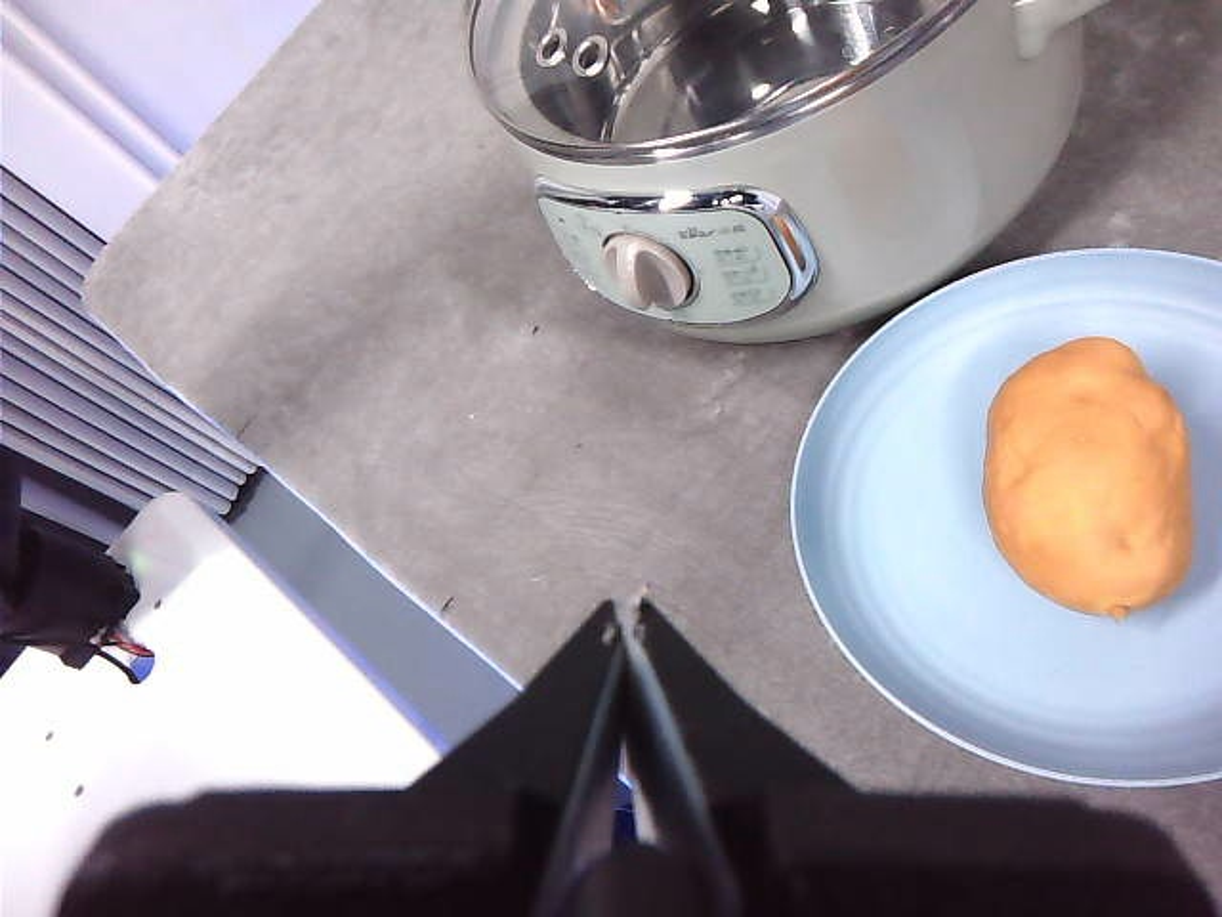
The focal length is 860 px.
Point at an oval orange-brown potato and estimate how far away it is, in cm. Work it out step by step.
Pixel: (1089, 488)
Edge pixels: (1087, 339), (1087, 610)
Span in pixels = 610 − 339 = 271 px
True span ≈ 8.9 cm
Depth = focal length × true span ÷ span in pixels = 860 × 8.9 ÷ 271 = 28.2 cm
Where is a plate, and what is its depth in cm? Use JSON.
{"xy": [1045, 688], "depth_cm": 29.3}
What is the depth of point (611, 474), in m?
0.412
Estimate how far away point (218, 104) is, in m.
1.214
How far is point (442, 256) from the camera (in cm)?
53.7
